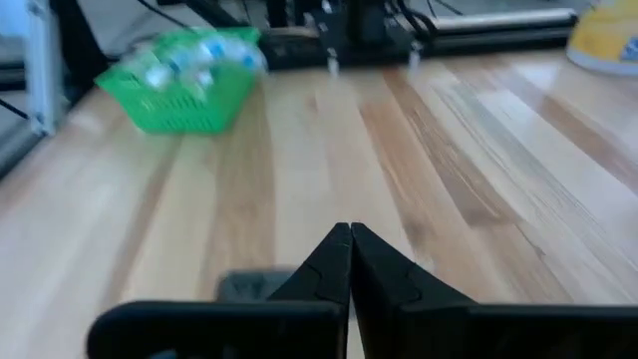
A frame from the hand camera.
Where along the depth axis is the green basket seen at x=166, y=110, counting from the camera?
About 0.297 m.
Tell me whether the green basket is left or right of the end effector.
That's left.
